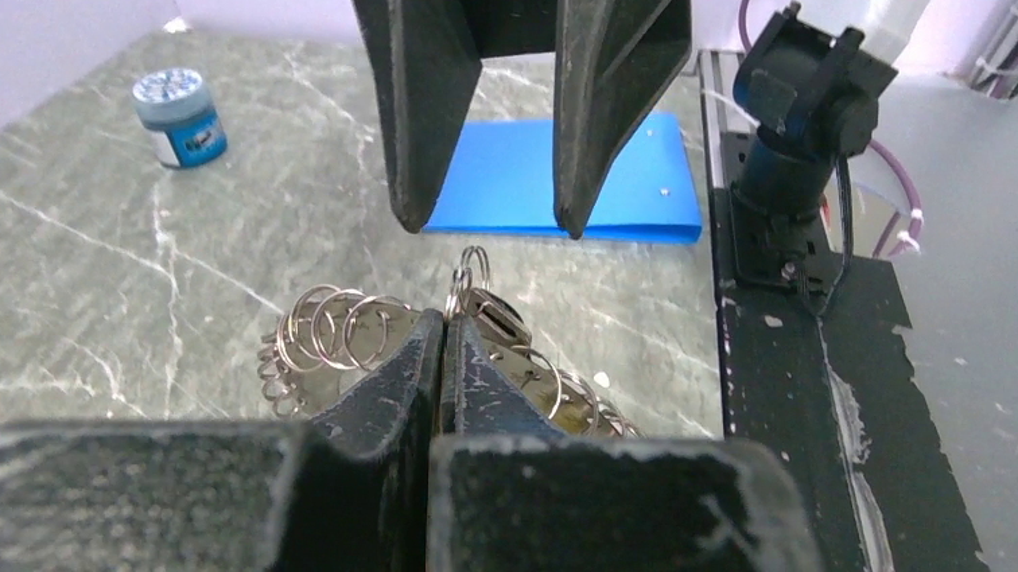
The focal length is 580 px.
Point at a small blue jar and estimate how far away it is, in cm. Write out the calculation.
Location: (175, 111)
Endpoints: (161, 71), (196, 164)
Apparent size = √((196 - 161)² + (164 - 71)²) = 99 px
Physical size ≈ 8.8 cm
Distance from the camera = focal length · physical size / apparent size = 580 · 8.8 / 99 = 51.6 cm
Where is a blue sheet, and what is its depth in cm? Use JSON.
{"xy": [497, 195], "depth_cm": 49.2}
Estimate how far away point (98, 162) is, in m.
0.554
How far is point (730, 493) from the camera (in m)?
0.032
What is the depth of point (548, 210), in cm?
47.2
